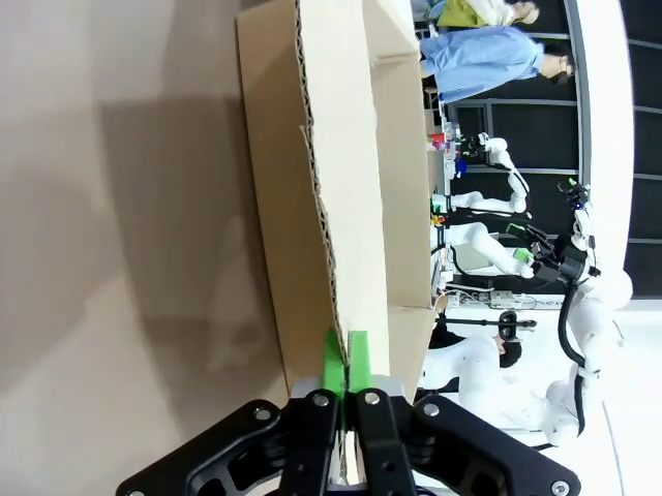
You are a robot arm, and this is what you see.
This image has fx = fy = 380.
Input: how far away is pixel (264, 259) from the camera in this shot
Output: About 30 cm
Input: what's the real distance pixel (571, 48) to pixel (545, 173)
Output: About 166 cm
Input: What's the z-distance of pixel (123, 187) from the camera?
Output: About 17 cm
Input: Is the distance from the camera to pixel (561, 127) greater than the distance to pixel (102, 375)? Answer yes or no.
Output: Yes
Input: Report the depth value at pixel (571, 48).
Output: About 338 cm
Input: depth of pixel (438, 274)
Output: About 264 cm
